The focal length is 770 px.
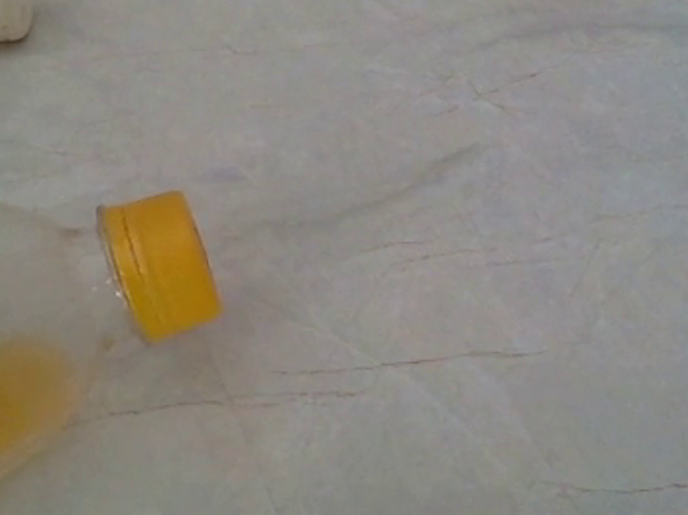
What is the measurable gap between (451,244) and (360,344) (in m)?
0.038

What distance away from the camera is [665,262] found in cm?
19.7

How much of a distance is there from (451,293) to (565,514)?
2.34 inches

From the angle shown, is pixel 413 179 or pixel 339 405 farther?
pixel 413 179

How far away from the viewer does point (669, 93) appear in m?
0.234

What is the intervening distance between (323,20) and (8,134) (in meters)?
0.114

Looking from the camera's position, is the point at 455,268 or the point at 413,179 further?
the point at 413,179

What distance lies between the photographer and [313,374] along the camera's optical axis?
0.185m

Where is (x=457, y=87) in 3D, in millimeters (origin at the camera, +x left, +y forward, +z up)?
(-36, 245, 54)

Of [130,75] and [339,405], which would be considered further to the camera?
[130,75]

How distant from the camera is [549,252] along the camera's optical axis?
20.2 centimetres

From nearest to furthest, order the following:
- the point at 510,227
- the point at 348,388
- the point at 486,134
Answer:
the point at 348,388, the point at 510,227, the point at 486,134

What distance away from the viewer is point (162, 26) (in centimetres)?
27.8

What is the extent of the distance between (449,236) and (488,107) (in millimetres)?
53

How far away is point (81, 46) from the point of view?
276mm

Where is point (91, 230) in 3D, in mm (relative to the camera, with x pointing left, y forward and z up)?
(54, 162, 6)

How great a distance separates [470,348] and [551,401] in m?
0.022

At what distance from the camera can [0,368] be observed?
150 mm

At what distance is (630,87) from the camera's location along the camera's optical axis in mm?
238

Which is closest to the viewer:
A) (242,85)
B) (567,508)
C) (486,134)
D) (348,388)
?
(567,508)

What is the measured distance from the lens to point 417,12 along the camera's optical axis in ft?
0.887

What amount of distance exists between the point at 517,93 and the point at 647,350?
0.095 metres

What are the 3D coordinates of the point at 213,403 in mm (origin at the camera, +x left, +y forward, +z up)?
(31, 182, -35)
